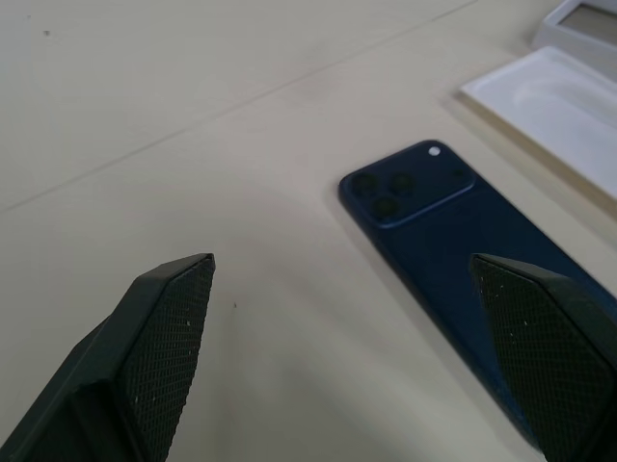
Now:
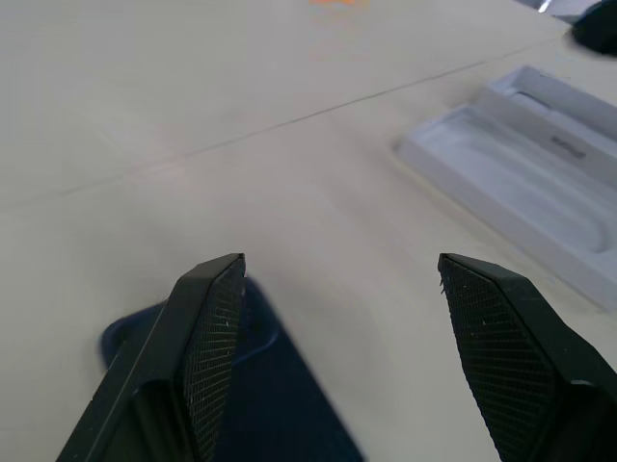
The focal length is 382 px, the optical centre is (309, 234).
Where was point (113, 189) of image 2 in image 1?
[304, 87]
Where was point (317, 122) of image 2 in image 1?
[460, 19]
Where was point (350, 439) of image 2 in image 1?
[560, 248]
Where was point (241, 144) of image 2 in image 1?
[397, 44]
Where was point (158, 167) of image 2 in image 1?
[334, 68]
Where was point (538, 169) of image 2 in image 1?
out of view
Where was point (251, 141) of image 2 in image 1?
[404, 40]
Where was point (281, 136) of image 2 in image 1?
[430, 33]
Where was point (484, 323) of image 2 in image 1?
on the gripper
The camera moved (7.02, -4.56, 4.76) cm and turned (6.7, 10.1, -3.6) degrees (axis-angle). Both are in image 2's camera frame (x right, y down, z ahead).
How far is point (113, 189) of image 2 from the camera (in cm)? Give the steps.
Match in image 1: (304, 87)
Lens distortion: small
Corrected for the turn = (304, 87) rotated by (-6.7, -10.1, 3.6) degrees = (245, 132)
Parallax in x = 245 - 113 = 132 px
Pixels from centre = 245 - 309 = -64 px
Depth = (focal length * move right - pixels from centre * move ahead) / parallax = (382 * 7.02 - (-64) * 4.76) / 132 = (2681.64 - (-304.64)) / 132 = 2986.28 / 132 = 22.6 cm
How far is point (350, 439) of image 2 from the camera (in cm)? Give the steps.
Match in image 1: (560, 248)
Lens distortion: small
Corrected for the turn = (560, 248) rotated by (-6.7, -10.1, 3.6) degrees = (473, 302)
Parallax in y = 302 - 439 = -137 px
Pixels from centre = 302 - 234 = 68 px
Depth = (focal length * move down - pixels from centre * move ahead) / parallax = (382 * (-4.56) - 68 * 4.76) / (-137) = (-1741.92 - 323.68) / (-137) = -2065.6 / (-137) = 15.1 cm
